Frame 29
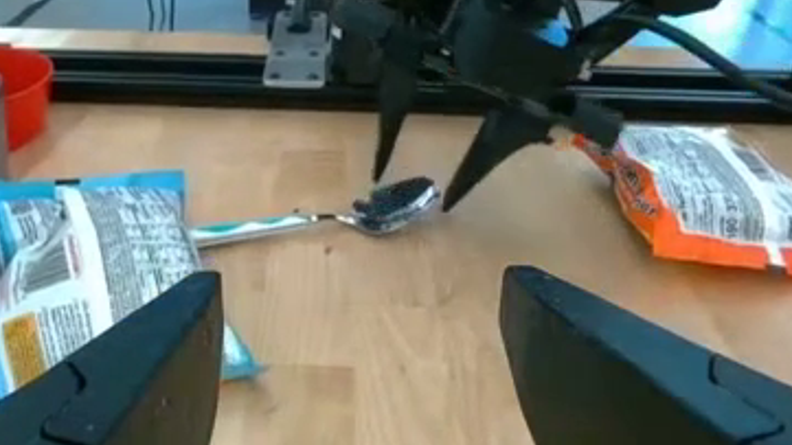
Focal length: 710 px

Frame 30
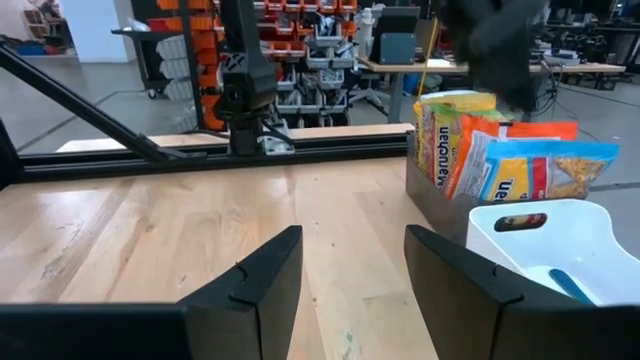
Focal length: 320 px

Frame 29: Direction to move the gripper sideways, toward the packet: left.
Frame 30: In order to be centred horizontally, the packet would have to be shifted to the left.
